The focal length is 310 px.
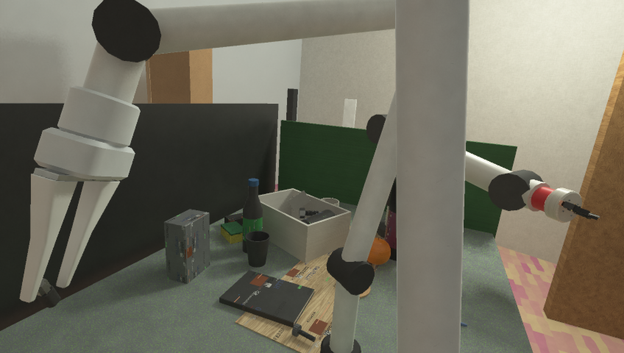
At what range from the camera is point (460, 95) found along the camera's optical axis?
23.3 cm

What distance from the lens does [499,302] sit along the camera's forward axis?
80.8 centimetres

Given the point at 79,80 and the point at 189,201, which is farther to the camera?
the point at 79,80

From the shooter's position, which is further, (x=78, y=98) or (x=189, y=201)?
(x=189, y=201)

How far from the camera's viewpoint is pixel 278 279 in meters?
0.81

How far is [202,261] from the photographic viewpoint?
0.84 m

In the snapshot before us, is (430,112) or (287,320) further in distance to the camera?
(287,320)

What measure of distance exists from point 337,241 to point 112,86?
32.14 inches

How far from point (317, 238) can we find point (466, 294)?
43.4 cm

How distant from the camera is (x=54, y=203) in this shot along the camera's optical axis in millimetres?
283

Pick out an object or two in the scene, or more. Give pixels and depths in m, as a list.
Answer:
- bottle [252,212]: 0.921 m
- box [187,245]: 0.765 m
- book [268,298]: 0.734 m
- sponge [232,232]: 1.012 m

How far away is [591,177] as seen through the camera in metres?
1.60

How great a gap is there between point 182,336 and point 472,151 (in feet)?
3.76

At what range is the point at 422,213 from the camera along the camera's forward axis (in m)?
0.25

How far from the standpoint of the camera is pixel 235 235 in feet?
3.30

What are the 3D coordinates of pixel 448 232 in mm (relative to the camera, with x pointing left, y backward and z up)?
(-109, -245, -45)

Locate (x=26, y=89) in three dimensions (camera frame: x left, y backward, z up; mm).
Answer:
(1907, -2064, 583)

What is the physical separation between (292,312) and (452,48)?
2.070 feet
